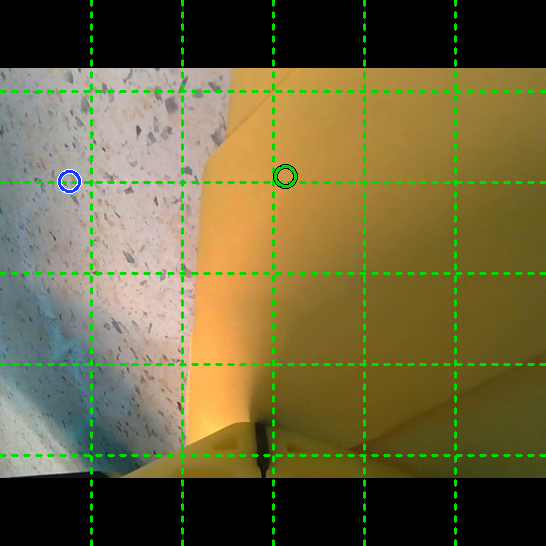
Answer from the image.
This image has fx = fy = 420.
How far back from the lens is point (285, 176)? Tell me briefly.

It's roughly 6.5 centimeters from the lens.

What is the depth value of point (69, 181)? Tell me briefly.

Depth: 10.8 centimeters.

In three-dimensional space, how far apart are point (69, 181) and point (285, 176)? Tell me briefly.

Looks like 7.0 centimeters.

